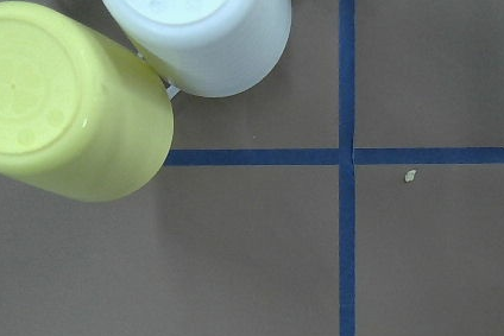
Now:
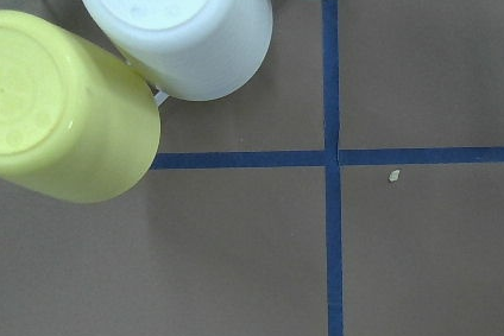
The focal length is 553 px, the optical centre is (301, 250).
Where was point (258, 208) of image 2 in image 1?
[270, 207]
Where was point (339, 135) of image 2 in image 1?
[354, 134]
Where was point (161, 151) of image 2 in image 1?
[172, 148]
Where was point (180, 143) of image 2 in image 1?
[191, 139]
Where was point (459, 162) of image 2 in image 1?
[476, 162]
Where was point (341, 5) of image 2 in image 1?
[359, 0]
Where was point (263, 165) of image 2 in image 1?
[275, 163]
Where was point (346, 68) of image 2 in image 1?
[362, 64]
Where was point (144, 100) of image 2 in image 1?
[159, 97]
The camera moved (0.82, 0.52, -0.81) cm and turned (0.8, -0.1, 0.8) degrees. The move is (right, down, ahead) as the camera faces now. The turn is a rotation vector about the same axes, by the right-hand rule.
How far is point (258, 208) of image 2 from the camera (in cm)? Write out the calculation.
Same point in image 1: (270, 207)
Lens distortion: small
With the camera's turn undone = (270, 207) rotated by (-0.8, 0.1, -0.8) degrees = (270, 215)
Disparity in x = 270 - 258 = 12 px
Pixels from centre = 270 - 301 = -31 px
Depth = (focal length · move right - pixels from centre · move ahead) / disparity = (553 · 0.82 - (-31) · (-0.81)) / 12 = (453.46 - 25.11) / 12 = 428.35 / 12 = 35.7 cm
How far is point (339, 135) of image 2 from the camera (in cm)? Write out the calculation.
Same point in image 1: (354, 134)
Lens distortion: small
With the camera's turn undone = (354, 134) rotated by (-0.8, 0.1, -0.8) degrees = (353, 141)
Disparity in x = 353 - 339 = 14 px
Pixels from centre = 353 - 301 = 52 px
Depth = (focal length · move right - pixels from centre · move ahead) / disparity = (553 · 0.82 - 52 · (-0.81)) / 14 = (453.46 - (-42.12)) / 14 = 495.58 / 14 = 35.4 cm
